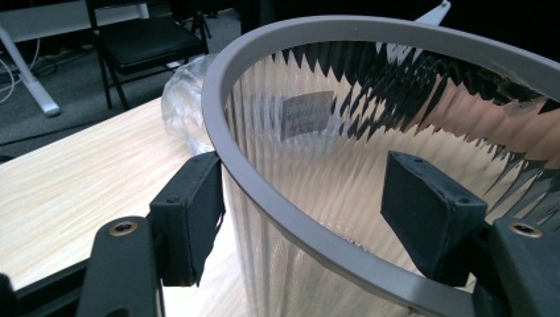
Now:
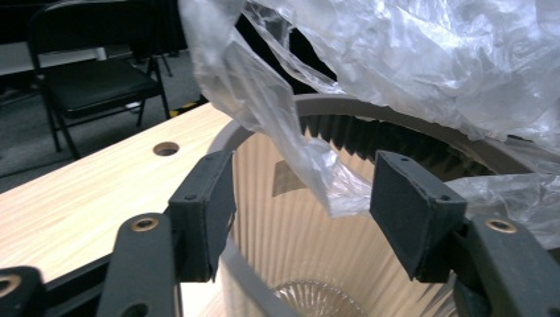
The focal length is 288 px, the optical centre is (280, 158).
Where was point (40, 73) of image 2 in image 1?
[96, 29]
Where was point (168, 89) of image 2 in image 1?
[209, 48]
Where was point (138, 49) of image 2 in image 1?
[177, 10]
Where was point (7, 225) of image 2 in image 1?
[93, 156]
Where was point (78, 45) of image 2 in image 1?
[130, 0]
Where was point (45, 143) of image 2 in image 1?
[98, 100]
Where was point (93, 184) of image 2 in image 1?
[160, 125]
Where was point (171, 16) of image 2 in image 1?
out of view
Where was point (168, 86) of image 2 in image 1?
[209, 46]
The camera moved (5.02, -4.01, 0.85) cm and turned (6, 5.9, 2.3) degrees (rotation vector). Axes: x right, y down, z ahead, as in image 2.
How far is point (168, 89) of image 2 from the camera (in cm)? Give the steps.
Same point in image 1: (209, 48)
Lens distortion: small
Without the rotation = (209, 48) rotated by (-6, -5.9, -2.3) degrees = (176, 82)
Shift in x = 176 - 168 = 8 px, too small to triangulate
Estimated depth ≈ 217.0 cm
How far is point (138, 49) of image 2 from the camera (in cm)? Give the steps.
Same point in image 1: (177, 10)
Lens distortion: small
Without the rotation = (177, 10) rotated by (-6, -5.9, -2.3) degrees = (143, 46)
Shift in x = 143 - 138 = 5 px, too small to triangulate
Estimated depth ≈ 253.1 cm
